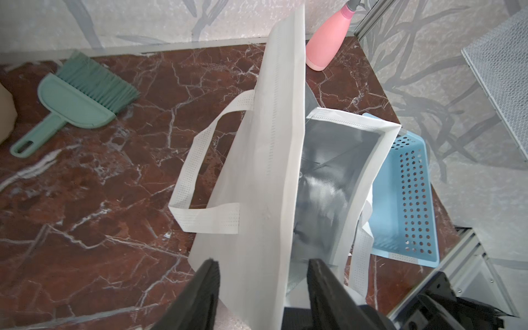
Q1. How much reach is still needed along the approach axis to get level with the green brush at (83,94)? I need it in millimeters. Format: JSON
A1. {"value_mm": 289}

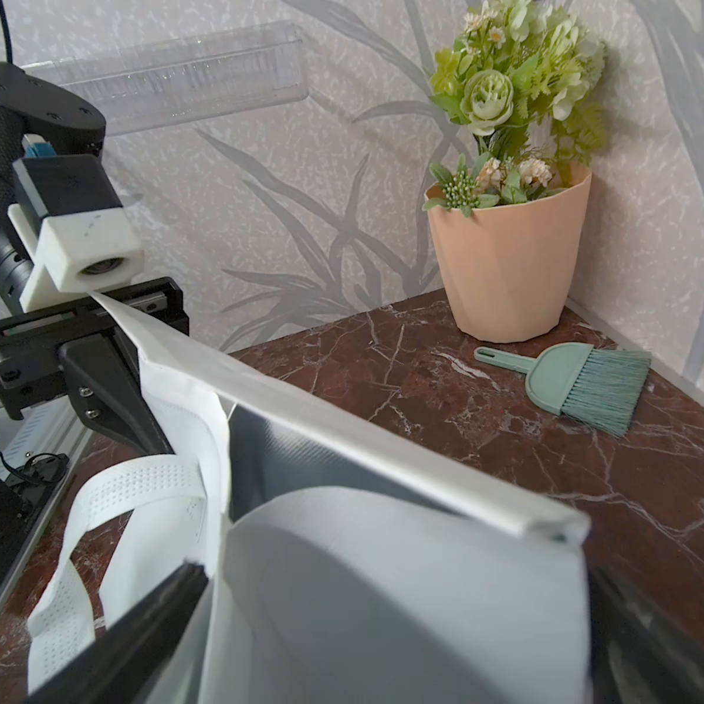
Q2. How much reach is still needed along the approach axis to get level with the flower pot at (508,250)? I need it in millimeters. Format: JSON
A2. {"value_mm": 389}

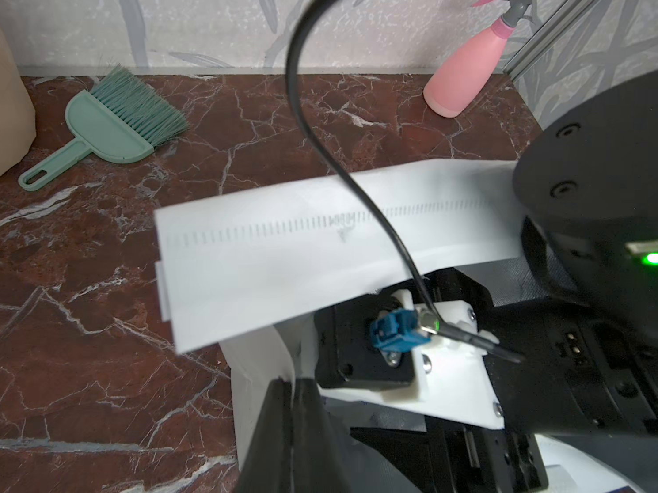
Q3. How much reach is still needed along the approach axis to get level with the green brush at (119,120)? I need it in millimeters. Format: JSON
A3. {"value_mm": 343}

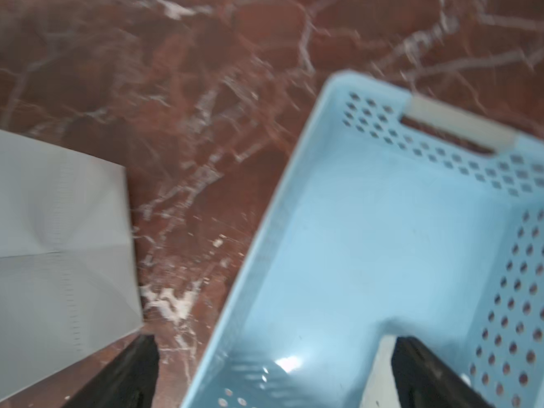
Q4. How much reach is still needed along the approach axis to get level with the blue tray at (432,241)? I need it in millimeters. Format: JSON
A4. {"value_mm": 167}

